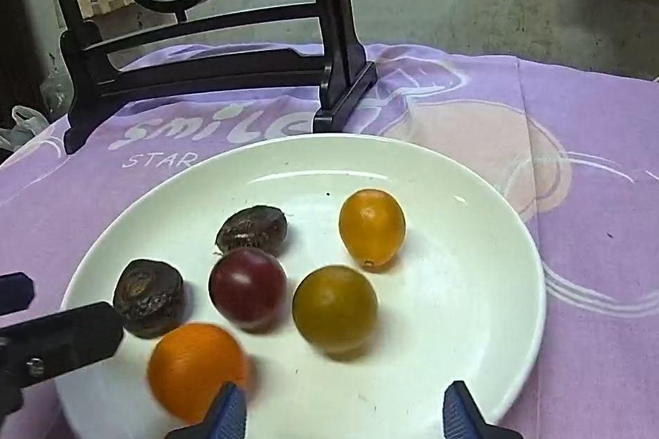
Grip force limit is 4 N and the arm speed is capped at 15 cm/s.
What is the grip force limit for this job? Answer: The grip force limit is 4 N.
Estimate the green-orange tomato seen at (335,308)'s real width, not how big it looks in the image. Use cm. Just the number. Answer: 3.6
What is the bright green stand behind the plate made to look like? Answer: The stand is black, not green.
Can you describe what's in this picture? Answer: Several small round fruits and two dark, wrinkled items sit on a plate on a patterned purple cloth, with a black stand behind and gripper parts at the edges.
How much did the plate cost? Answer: I can't tell the plate's price from a photo.
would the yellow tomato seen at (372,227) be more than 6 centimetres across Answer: No
